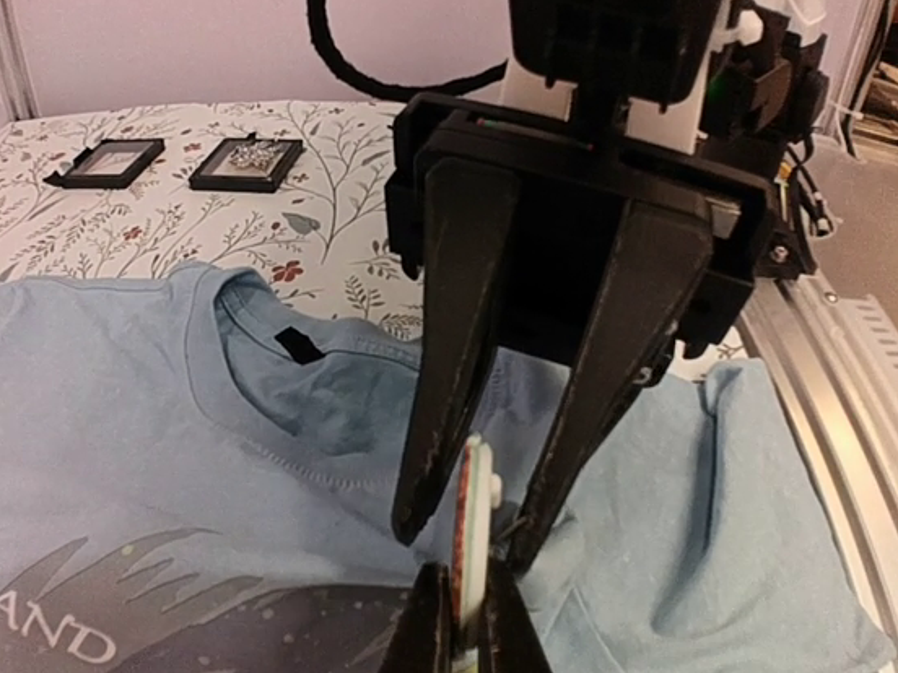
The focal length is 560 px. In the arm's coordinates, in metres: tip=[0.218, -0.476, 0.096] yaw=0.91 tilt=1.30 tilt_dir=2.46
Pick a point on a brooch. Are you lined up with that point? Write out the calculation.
Brooch: pixel (474, 529)
Going straight down, the gripper lands at: (462, 582)
Error right in the picture ~ 0.001 m
Error up in the picture ~ 0.003 m
Picture right, in the arm's axes = (cos(yaw), sin(yaw)) = (cos(0.91), sin(0.91)) = (0.614, 0.790)
Picture up, in the arm's axes = (-sin(yaw), cos(yaw)) = (-0.790, 0.614)
Move = error right * picture right + error up * picture up = 0.001 * (0.614, 0.790) + 0.003 * (-0.790, 0.614) = (-0.002, 0.003) m
Target = tip + move = (0.218, -0.476) + (-0.002, 0.003) = (0.216, -0.473) m
Distance to move = sqrt((-0.002)**2 + 0.003**2) = 0.004 m
Lined up (within 0.02 m)? 0.004 < 0.02, so yes
